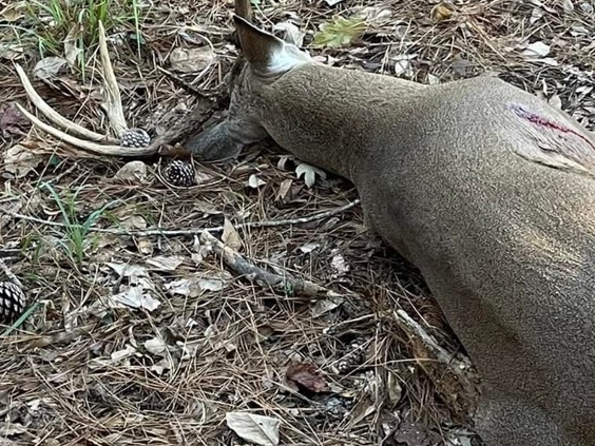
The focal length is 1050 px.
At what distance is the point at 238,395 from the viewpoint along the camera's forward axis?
3511 mm

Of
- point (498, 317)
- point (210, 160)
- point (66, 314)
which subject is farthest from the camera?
point (210, 160)

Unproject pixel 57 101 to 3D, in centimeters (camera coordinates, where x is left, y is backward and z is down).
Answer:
(109, -496, -55)

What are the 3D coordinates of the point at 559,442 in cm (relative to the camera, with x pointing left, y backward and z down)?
(-74, -291, 62)

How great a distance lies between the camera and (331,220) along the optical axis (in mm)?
4233

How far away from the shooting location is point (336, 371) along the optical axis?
3550 mm

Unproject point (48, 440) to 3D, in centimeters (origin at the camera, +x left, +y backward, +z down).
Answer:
(79, -344, 69)

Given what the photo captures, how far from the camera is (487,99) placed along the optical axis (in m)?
3.95

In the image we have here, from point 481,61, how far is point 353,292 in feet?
4.79

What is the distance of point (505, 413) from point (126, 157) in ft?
7.22

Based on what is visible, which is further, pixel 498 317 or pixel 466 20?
pixel 466 20

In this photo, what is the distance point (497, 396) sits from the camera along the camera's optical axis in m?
3.16

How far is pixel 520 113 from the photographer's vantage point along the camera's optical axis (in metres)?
3.90

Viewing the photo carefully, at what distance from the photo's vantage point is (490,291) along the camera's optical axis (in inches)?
126

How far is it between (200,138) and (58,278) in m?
0.94

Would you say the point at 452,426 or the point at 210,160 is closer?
the point at 452,426

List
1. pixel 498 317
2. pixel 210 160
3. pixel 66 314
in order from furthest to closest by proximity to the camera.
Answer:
1. pixel 210 160
2. pixel 66 314
3. pixel 498 317

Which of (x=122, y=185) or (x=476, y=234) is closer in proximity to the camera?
(x=476, y=234)

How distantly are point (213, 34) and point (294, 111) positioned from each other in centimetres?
100

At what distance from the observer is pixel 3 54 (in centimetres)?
519

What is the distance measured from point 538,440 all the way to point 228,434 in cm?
99

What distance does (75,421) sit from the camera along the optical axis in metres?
3.49

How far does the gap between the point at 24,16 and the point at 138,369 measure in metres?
2.38
